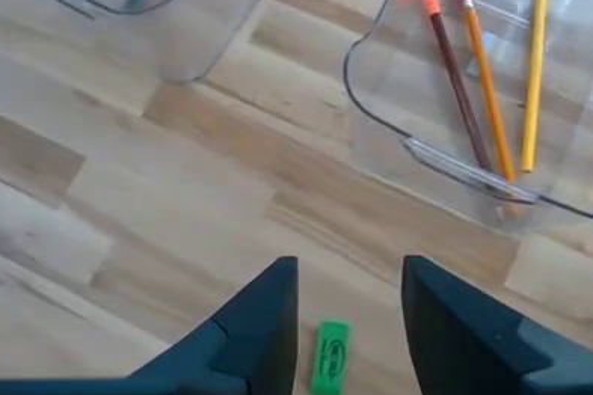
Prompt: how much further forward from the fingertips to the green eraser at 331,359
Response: Looks like 164 millimeters.

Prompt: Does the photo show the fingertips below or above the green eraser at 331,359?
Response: The fingertips appear above the green eraser at 331,359 in the photo.

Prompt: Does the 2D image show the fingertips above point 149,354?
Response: Yes.

